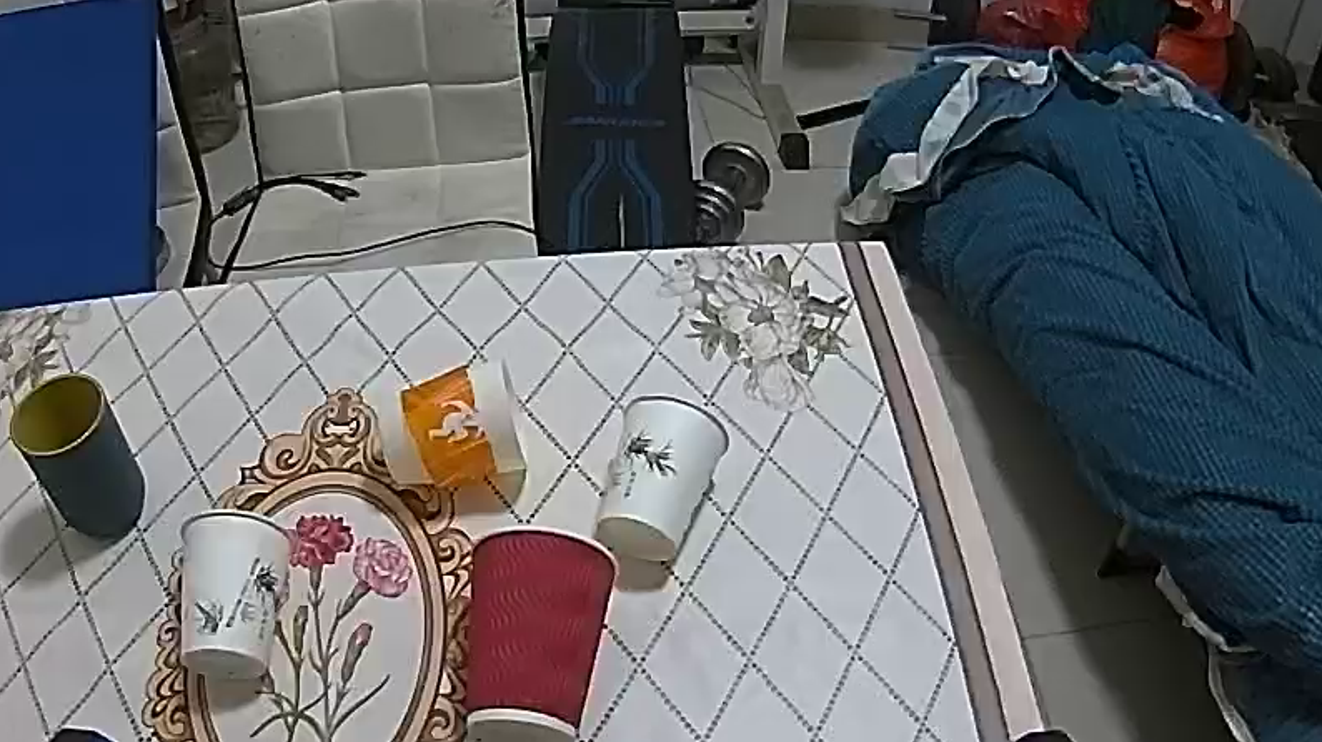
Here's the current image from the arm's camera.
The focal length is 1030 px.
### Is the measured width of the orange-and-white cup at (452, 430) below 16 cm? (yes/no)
yes

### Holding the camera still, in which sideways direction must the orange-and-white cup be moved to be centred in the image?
right

